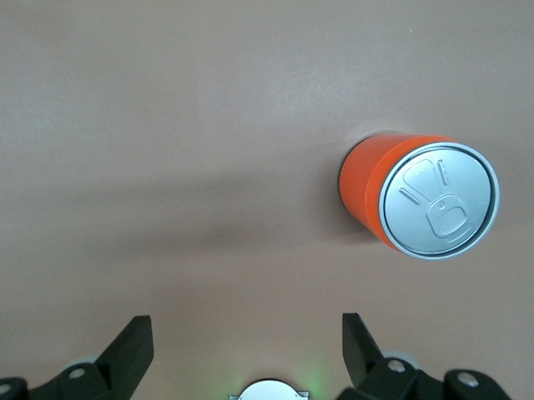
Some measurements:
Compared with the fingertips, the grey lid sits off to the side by 9.6 in right.
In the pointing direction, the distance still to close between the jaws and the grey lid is 10.7 in.
